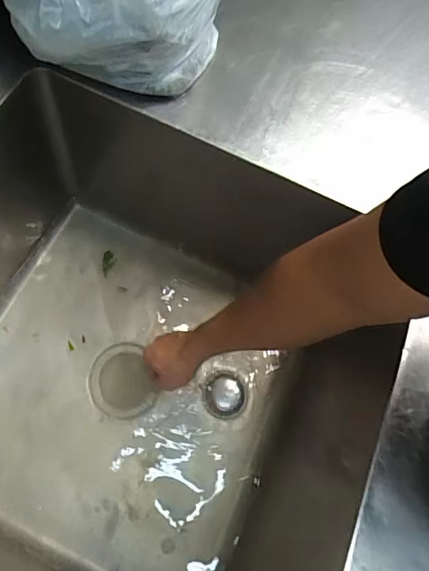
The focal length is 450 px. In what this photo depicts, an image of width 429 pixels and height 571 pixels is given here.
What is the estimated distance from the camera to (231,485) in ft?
2.451

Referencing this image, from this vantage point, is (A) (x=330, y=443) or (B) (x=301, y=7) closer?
(B) (x=301, y=7)

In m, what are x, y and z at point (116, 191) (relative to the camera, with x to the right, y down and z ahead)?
(-0.166, -0.158, 0.735)

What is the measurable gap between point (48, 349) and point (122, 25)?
527 millimetres

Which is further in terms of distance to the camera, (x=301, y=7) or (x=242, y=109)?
(x=301, y=7)

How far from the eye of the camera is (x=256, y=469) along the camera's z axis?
765 mm

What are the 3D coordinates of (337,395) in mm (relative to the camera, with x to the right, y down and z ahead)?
(202, 178, 812)

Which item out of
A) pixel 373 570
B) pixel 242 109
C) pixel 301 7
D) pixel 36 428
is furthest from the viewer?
pixel 36 428

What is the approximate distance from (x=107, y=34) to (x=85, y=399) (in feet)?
1.804

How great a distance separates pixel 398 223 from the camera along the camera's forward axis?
310 mm

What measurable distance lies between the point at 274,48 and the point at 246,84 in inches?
2.96

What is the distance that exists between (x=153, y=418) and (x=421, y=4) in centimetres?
74.6

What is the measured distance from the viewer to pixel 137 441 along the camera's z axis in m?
0.733

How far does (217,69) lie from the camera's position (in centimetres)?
53.3

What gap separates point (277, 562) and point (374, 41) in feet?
2.465

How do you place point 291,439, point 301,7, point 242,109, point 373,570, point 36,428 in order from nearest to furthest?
1. point 373,570
2. point 242,109
3. point 301,7
4. point 36,428
5. point 291,439

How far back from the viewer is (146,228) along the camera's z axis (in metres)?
0.796

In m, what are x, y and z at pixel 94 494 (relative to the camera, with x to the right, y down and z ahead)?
(-0.178, 0.301, 0.705)

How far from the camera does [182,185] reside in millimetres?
699

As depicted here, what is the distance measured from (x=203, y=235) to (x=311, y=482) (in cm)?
42.8

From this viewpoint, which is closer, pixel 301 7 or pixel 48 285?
pixel 301 7

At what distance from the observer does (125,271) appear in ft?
2.679

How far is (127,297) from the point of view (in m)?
0.812
